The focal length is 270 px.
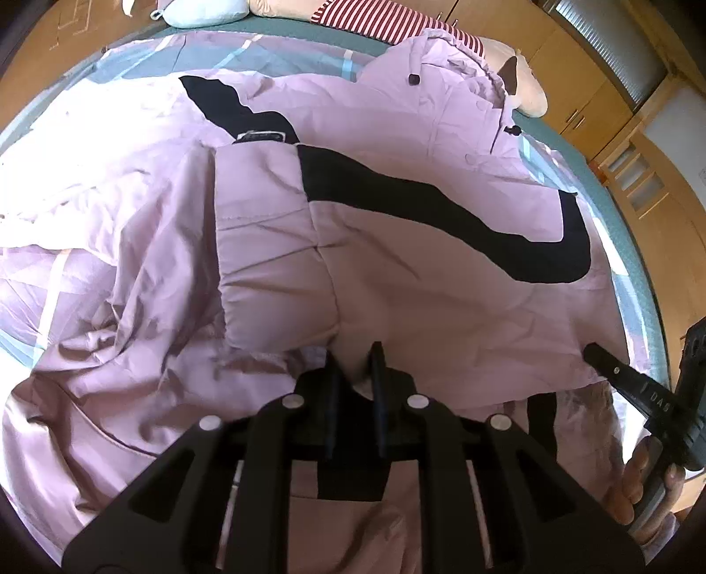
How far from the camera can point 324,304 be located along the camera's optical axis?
11.2 cm

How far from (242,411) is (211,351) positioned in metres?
0.030

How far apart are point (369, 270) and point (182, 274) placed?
8.9 centimetres

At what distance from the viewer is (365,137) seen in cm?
23.4

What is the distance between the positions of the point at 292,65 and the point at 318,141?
0.265 meters

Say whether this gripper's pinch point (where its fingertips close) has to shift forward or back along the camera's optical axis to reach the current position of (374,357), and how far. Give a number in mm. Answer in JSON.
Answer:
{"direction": "back", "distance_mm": 25}

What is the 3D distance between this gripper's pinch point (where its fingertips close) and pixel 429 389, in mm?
46

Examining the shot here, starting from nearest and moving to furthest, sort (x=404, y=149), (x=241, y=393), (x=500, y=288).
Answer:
(x=241, y=393), (x=500, y=288), (x=404, y=149)

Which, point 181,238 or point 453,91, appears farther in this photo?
point 453,91

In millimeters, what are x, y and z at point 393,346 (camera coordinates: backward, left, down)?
(-130, -20, 31)

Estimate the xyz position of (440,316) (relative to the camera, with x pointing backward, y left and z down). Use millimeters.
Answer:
(-144, -48, 19)

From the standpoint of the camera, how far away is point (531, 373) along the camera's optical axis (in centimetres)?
14.7

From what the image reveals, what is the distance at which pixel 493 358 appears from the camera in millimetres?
146

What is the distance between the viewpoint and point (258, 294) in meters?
0.104

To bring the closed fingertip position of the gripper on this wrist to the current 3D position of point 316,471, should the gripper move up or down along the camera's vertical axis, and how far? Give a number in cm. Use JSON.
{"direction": "down", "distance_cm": 4.8}

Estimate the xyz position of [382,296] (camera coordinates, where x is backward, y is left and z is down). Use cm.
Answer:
(-13.0, -1.4, 0.7)

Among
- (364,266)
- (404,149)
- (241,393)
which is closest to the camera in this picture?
(241,393)

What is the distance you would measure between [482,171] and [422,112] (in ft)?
0.342

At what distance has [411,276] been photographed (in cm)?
14.1

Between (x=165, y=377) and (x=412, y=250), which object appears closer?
(x=165, y=377)

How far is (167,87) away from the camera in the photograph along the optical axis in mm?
176

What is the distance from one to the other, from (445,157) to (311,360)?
0.880 feet

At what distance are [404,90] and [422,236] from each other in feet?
0.782

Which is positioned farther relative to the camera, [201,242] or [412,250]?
[412,250]

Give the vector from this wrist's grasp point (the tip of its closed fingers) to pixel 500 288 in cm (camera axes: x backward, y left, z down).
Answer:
(-3.1, -9.8, -3.0)

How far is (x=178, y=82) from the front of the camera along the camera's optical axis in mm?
182

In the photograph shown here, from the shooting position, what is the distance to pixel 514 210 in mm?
201
